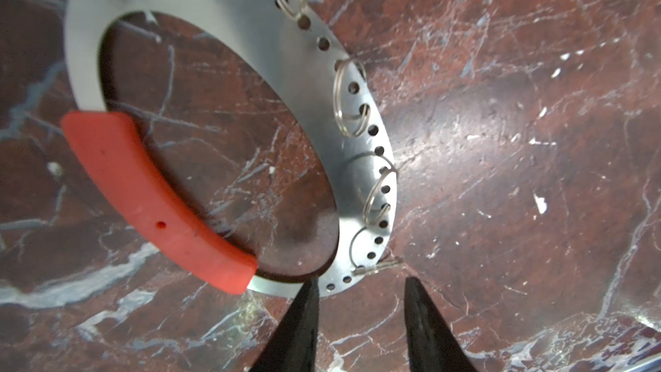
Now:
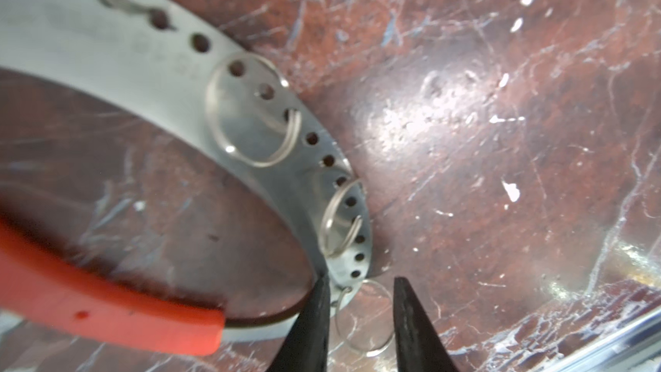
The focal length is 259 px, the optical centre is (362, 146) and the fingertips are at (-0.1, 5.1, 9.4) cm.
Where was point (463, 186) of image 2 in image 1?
[502, 193]
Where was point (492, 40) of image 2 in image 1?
[537, 81]
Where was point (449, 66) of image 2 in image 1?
[504, 96]
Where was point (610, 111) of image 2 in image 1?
[624, 148]
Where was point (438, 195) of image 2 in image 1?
[482, 197]
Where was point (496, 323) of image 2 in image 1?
[515, 332]
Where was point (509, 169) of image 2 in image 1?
[540, 185]
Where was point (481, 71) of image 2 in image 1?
[527, 103]
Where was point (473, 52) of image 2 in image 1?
[523, 88]
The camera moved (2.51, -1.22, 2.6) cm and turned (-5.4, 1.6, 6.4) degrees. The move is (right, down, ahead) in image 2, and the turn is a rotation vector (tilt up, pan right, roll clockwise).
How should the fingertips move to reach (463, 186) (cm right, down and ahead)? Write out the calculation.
In image 1: (502, 193)
Lens distortion: small
With the camera's turn undone = (502, 193) rotated by (5.4, -1.6, -6.4) degrees = (494, 153)
Disparity in y = 153 - 186 = -33 px
Pixels from centre = 153 - 146 = 7 px
Depth = (focal length · move down - pixels from centre · move ahead) / disparity = (259 · (-1.22) - 7 · 2.6) / (-33) = (-315.98 - 18.2) / (-33) = -334.18 / (-33) = 10.1 cm
Right of the camera = (x - centre x) · depth / focal length = (463 - 362) · 10.1 / 259 = 3.9 cm
Down from the camera = (y - centre y) · depth / focal length = (186 - 146) · 10.1 / 259 = 1.6 cm
Offset = (right, down, depth) - fingertips = (3.9, 1.6, 10.1) - (-0.1, 5.1, 9.4) = (4.0, -3.5, 0.7) cm
Would closing now pinch that exact spot? no
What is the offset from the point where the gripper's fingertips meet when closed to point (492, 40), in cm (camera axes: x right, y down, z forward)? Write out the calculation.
In image 1: (537, 81)
Lens distortion: small
With the camera's turn undone = (537, 81) rotated by (5.4, -1.6, -6.4) degrees = (522, 37)
Disparity in x = 522 - 492 = 30 px
Pixels from centre = 522 - 362 = 160 px
Depth = (focal length · move right - pixels from centre · move ahead) / disparity = (259 · 2.51 - 160 · 2.6) / 30 = (650.09 - 416) / 30 = 234.09 / 30 = 7.8 cm
Right of the camera ≈ 3.9 cm
Down from the camera ≈ -3.0 cm
Offset = (right, down, depth) - fingertips = (3.9, -3.0, 7.8) - (-0.1, 5.1, 9.4) = (4.0, -8.1, -1.6) cm
Would closing now pinch that exact spot? no
